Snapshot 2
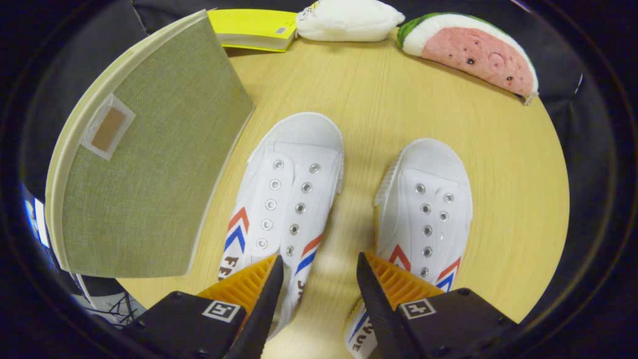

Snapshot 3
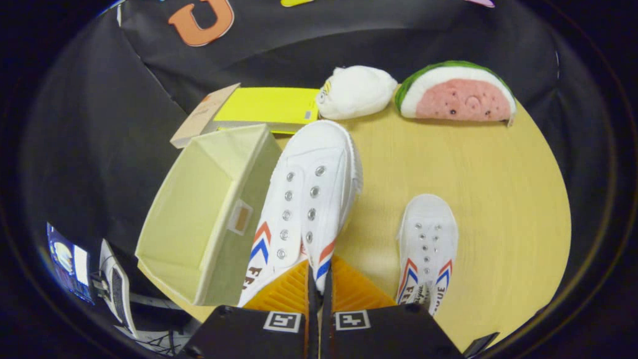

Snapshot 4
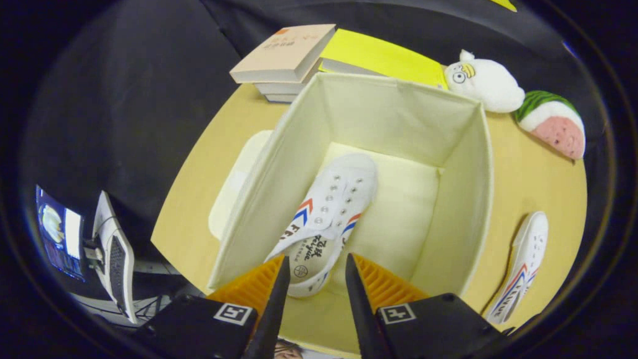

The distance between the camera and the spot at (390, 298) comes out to 8 cm.
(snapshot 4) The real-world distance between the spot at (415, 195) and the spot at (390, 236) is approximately 8 cm.
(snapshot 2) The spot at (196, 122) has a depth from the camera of 14 cm.
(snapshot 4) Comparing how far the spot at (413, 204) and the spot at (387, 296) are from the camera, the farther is the spot at (413, 204).
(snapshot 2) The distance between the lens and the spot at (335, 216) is 18 cm.
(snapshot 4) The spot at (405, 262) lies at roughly 22 cm from the camera.
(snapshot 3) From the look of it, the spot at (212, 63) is 57 cm from the camera.
